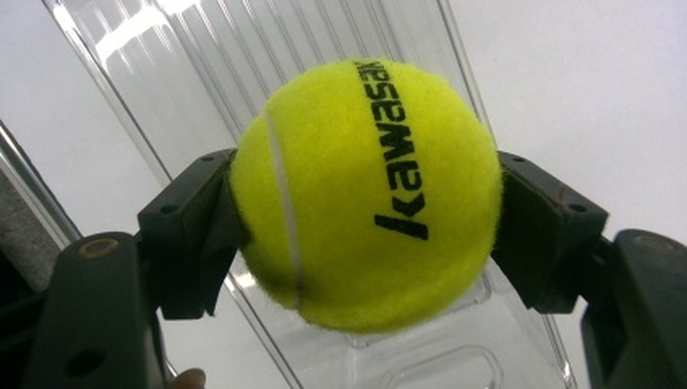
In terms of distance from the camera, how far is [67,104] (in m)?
0.172

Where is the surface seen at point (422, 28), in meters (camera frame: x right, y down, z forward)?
(0.037, -0.078, 0.164)

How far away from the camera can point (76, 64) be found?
0.166m

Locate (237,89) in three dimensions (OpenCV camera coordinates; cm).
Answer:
(-5.2, -5.1, 17.0)

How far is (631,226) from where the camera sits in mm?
196

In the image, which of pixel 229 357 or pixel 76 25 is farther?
pixel 229 357

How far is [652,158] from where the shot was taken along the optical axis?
0.604 ft

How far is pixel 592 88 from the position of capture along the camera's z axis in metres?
0.173

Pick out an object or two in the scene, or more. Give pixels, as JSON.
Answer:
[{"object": "held tennis ball", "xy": [365, 195]}]

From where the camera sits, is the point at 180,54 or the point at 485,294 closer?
the point at 180,54

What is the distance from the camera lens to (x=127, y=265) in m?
0.066

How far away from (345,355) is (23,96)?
22.1cm

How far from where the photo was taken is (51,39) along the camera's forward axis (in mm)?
163

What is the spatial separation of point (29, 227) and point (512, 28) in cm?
124.1

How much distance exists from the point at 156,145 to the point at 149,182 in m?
0.021

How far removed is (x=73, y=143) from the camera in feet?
0.580

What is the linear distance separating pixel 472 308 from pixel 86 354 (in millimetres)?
202

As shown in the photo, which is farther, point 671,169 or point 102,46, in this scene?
point 671,169
